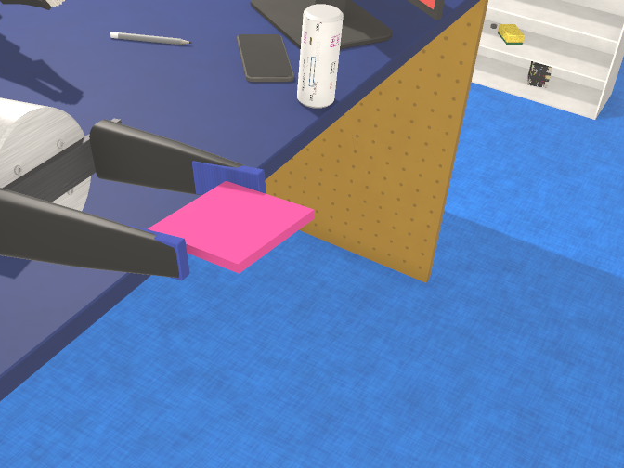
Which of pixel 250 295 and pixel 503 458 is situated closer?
pixel 503 458

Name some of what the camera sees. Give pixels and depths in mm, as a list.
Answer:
- tile (234, 225): 426 mm
- pen (149, 38): 1342 mm
- can (319, 55): 1169 mm
- phone (265, 58): 1314 mm

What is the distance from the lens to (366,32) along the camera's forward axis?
55.59 inches

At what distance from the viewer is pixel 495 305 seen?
6.670ft

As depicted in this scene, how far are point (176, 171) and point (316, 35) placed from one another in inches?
28.17

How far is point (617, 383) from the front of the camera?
186.4cm

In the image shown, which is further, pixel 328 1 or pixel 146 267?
pixel 328 1

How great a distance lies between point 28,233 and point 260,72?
34.84 inches

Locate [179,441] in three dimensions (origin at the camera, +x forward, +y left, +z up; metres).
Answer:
(1.645, 0.250, -0.391)

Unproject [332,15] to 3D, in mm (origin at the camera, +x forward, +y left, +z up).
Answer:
(1150, -27, 287)

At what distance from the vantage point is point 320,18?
114.2 centimetres

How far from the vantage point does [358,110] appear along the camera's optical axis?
6.315 ft

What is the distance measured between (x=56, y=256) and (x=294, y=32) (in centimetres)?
102.7

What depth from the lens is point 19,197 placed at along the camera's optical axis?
431 mm

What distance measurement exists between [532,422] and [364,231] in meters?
0.60

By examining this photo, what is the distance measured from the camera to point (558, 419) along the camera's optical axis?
176.9cm

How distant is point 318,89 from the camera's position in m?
1.20

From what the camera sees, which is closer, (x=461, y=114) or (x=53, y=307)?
(x=53, y=307)
